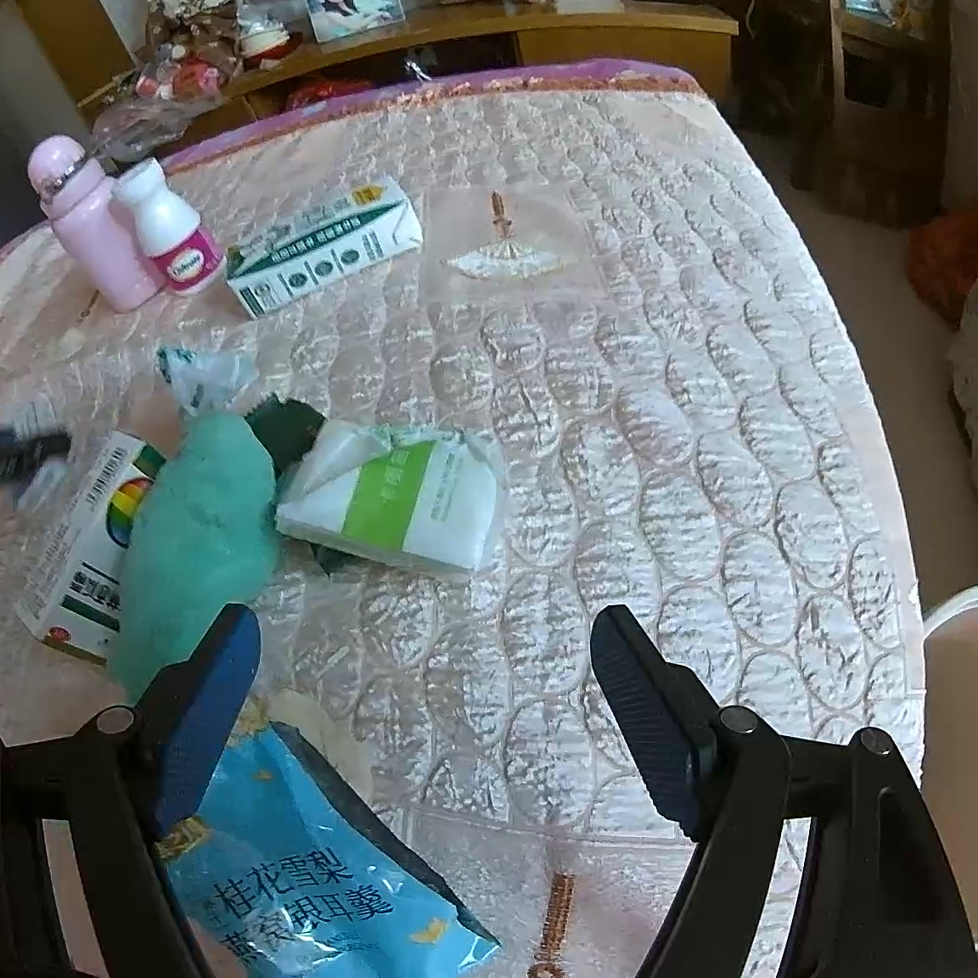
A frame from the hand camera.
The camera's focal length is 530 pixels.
In 'the blue snack pouch is ___ the camera than the green-white tissue pack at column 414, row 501', which phrase, closer to or farther from, would make the sentence right?
Answer:
Closer to.
Which side edge of the image, right or left, would the blue snack pouch reach first if pushed sideways along the shortest route out?
Answer:
Left.
With a dark bar growing down from the image's top, would the green-white tissue pack stay uncovered longer than the blue snack pouch?
Answer:
No.
When painting this scene from back to front, would the blue snack pouch be painted after the green-white tissue pack?
Answer:
Yes.
